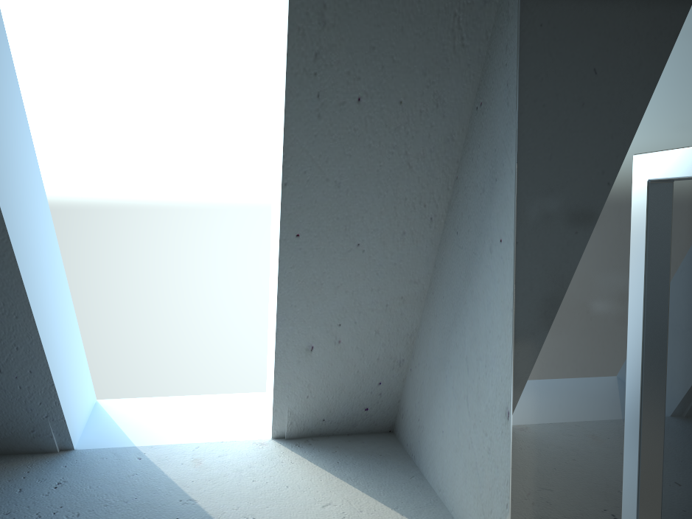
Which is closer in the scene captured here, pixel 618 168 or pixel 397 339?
pixel 618 168

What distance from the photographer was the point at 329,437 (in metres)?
2.31

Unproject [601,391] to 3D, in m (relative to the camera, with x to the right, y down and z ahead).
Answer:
(0.39, 0.20, 1.01)

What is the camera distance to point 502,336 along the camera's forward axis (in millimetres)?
1380

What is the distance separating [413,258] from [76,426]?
4.30 feet

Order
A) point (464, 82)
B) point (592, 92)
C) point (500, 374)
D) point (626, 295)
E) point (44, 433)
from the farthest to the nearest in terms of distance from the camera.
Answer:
point (44, 433) > point (464, 82) > point (500, 374) > point (592, 92) > point (626, 295)

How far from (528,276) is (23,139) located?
1.33 m

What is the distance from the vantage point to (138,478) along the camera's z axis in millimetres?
1959

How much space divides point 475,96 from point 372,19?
12.3 inches

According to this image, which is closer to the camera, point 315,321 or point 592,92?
point 592,92

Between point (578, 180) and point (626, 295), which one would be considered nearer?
point (626, 295)

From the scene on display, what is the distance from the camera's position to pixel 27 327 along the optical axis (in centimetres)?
180

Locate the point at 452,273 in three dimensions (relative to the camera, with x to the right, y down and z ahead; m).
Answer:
(0.28, 0.04, 1.69)

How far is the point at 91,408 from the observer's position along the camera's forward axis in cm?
244

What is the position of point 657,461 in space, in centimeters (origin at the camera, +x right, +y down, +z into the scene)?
(34, 22, 71)

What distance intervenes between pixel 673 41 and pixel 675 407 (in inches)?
18.3

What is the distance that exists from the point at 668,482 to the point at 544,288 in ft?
1.36

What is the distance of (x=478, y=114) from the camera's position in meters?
1.50

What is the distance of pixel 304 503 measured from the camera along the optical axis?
1.79 metres

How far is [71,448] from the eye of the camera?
2183 mm

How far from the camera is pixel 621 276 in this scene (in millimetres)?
954

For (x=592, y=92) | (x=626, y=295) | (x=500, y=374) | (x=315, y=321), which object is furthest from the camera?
(x=315, y=321)

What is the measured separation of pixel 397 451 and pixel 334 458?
0.22 metres
